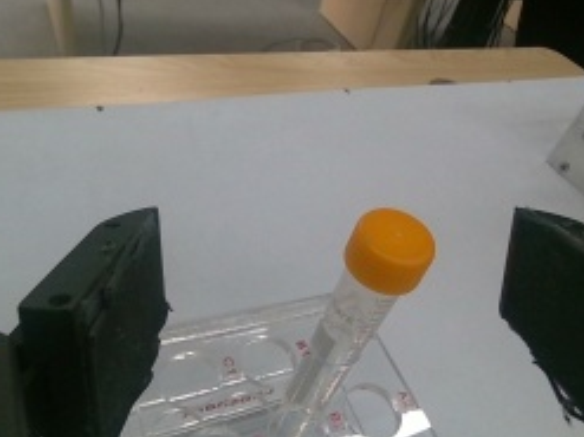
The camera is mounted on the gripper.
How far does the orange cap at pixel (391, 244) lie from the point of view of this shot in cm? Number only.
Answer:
12.5
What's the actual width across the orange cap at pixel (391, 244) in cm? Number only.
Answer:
1.9
